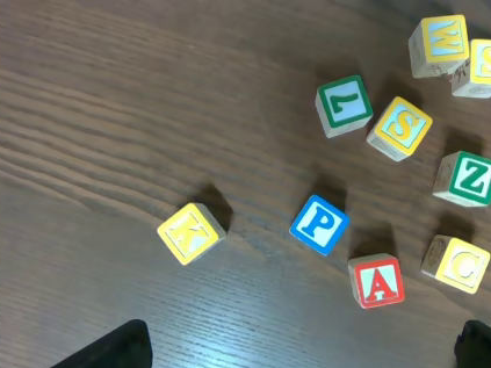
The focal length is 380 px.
Query: lateral/vertical alignment correction for the cube seen at <405, 122>
(Unit: m)
Result: 0.070 to the right / 0.014 up
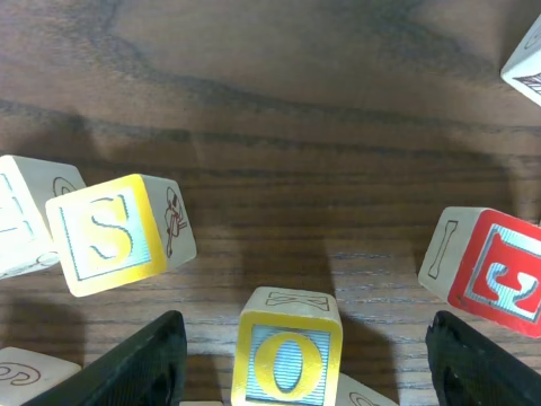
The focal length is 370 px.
Query: lateral/vertical alignment correction for the cube seen at <118, 220>
(Unit: m)
Result: 0.052 to the left / 0.022 up
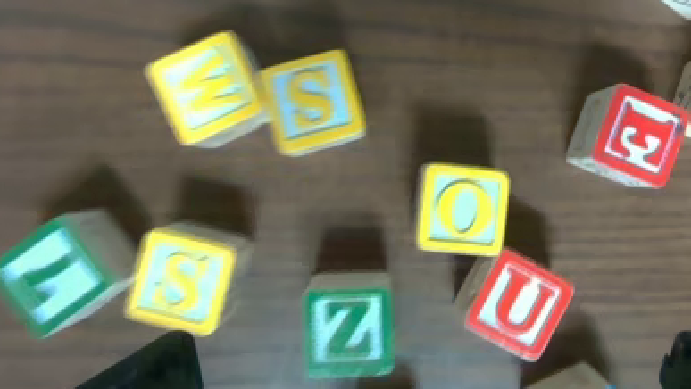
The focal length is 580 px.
Query: lateral/vertical alignment correction for the yellow-bordered cube seen at <309, 82>
(Unit: m)
Result: 0.040 to the left / 0.009 up
